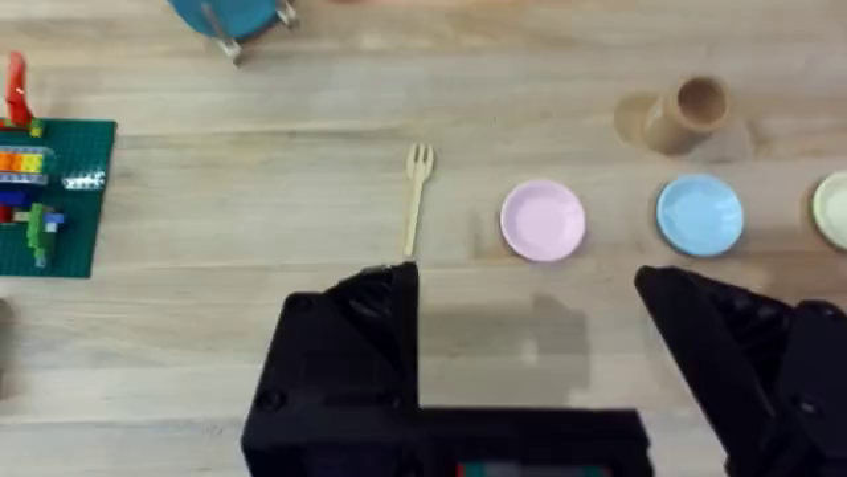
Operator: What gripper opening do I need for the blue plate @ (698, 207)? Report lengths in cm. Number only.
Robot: 8.0
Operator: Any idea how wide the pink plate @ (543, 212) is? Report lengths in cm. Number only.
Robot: 7.9
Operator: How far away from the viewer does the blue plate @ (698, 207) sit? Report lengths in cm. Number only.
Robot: 46.0
